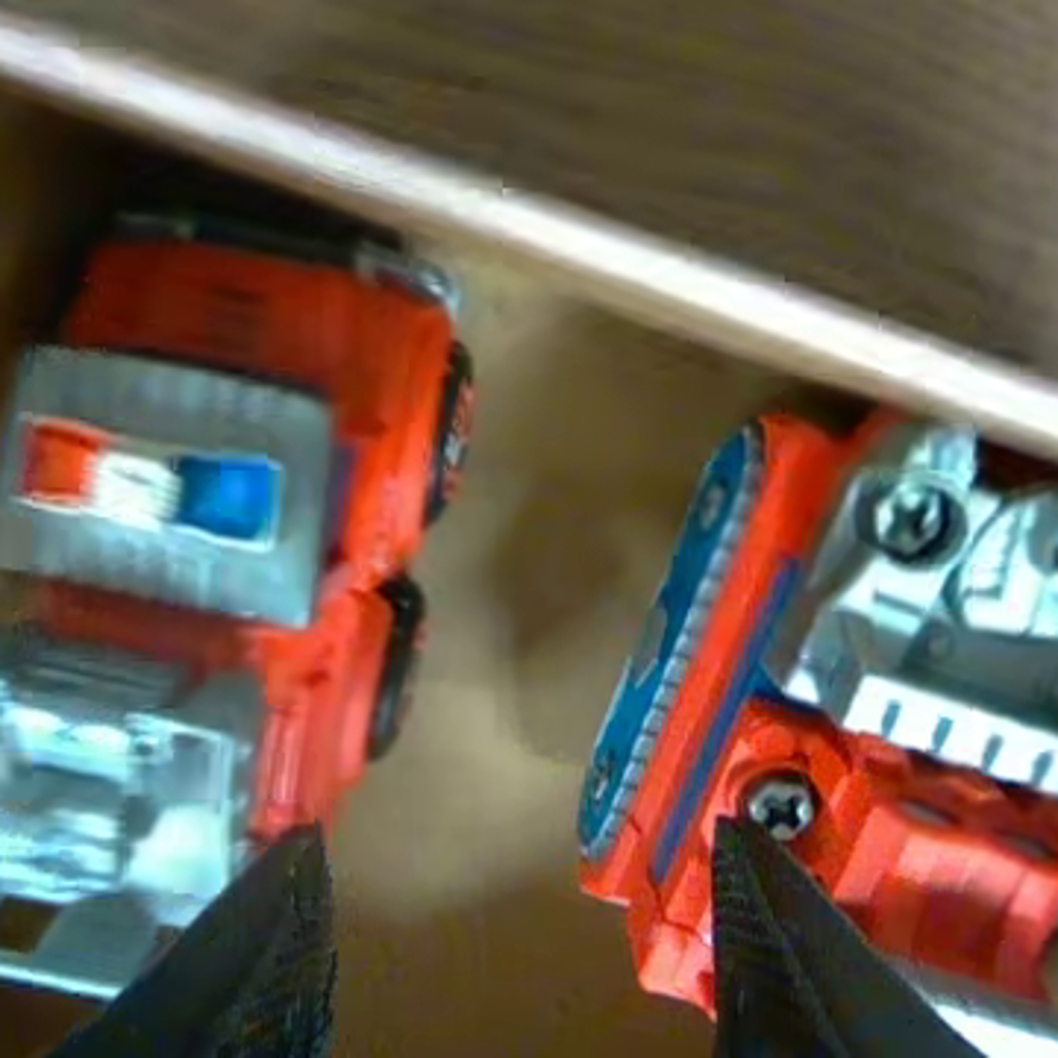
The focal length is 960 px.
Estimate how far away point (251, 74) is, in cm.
16.6
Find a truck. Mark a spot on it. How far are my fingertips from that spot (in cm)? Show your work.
Where the fingertips would meet: pixel (492, 875), depth ≈ 9.5 cm
Truck: pixel (221, 504), depth ≈ 11.0 cm
Forward = object depth - fingertip depth = 11.0 - 9.5 = 1.5 cm
Right of the fingertips ≈ -3.1 cm
Down from the fingertips ≈ -3.7 cm
Straight-line distance = √(forward² + right² + down²) = √(1.5² + (-3.1)² + (-3.7)²) = 5.1 cm
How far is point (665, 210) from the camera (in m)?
0.17
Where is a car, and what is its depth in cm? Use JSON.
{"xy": [883, 706], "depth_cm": 11.8}
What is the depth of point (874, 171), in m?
0.17
